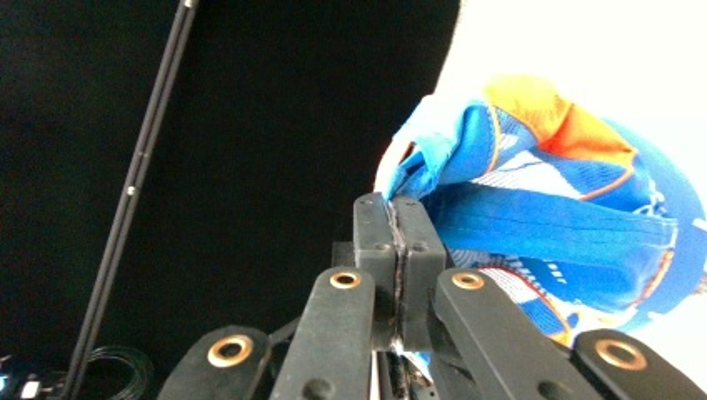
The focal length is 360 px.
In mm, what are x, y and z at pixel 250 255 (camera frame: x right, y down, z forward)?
(-343, 186, 1229)

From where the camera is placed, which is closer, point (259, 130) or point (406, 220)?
point (406, 220)

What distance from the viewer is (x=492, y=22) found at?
20.52 inches

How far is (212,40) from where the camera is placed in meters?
1.000

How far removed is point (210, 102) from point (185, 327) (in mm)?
758

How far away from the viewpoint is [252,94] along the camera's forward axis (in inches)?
42.38

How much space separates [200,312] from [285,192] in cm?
50.6

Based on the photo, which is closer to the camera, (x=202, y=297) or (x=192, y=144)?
(x=192, y=144)

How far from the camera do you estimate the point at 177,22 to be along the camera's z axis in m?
0.941

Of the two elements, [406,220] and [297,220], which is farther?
[297,220]

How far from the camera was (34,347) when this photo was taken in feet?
3.482

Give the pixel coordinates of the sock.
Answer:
[552, 207]

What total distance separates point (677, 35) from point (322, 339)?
0.417 m

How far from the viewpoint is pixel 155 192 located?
3.480 ft

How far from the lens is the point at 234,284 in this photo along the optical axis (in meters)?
1.239

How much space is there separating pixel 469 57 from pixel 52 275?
1.212m

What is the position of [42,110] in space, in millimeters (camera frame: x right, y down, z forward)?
(-779, -227, 904)

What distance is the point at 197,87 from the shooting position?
102.0 cm
